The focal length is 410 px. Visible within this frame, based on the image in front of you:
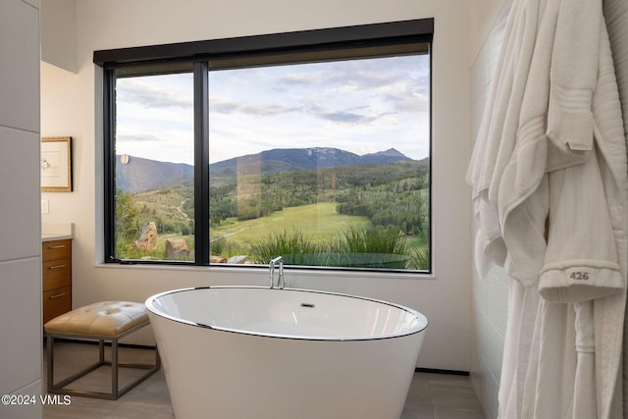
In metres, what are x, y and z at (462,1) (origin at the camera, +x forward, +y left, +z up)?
(2.77, -1.01, 1.41)

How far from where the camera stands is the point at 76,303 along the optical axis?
3.51 metres

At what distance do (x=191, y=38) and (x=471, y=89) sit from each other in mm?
2171

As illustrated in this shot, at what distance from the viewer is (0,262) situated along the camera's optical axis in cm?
85

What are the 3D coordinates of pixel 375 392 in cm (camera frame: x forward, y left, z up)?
(186, -28, -83)

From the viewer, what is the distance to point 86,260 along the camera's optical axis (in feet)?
11.5

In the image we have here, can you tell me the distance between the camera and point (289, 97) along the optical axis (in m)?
3.25

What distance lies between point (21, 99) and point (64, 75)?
3.09 m

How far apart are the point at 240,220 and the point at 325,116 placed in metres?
1.08

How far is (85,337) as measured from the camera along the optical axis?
102 inches

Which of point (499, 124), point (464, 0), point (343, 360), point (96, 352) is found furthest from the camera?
point (96, 352)

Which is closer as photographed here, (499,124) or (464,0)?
(499,124)

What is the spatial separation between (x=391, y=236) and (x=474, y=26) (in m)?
1.53

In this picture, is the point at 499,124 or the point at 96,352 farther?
the point at 96,352

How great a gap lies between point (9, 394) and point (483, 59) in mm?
2479

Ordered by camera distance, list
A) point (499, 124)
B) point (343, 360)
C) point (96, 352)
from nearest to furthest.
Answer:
1. point (499, 124)
2. point (343, 360)
3. point (96, 352)

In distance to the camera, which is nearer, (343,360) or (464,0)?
(343,360)

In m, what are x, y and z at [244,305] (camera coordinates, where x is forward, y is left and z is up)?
(2.88, 0.49, -0.68)

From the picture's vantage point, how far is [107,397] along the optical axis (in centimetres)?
247

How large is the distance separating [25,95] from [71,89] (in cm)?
304

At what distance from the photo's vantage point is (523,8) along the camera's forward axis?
1.02 meters

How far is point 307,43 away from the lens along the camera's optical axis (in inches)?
119

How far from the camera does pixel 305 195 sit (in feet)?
10.6
